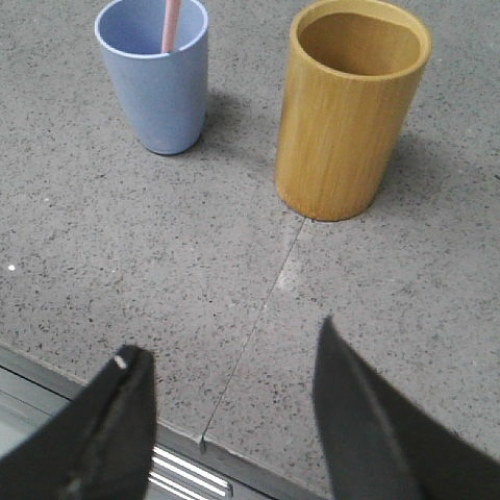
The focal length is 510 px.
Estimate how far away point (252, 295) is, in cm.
35.5
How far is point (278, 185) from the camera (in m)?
0.397
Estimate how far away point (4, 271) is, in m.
0.371
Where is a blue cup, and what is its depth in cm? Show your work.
Pixel: (160, 88)
Edge pixels: (110, 77), (206, 77)
Size in pixels = 206 - 110 = 96 px
Actual size ≈ 6.9 cm
Depth = focal length · actual size / size in pixels = 510 · 6.9 / 96 = 36.7 cm
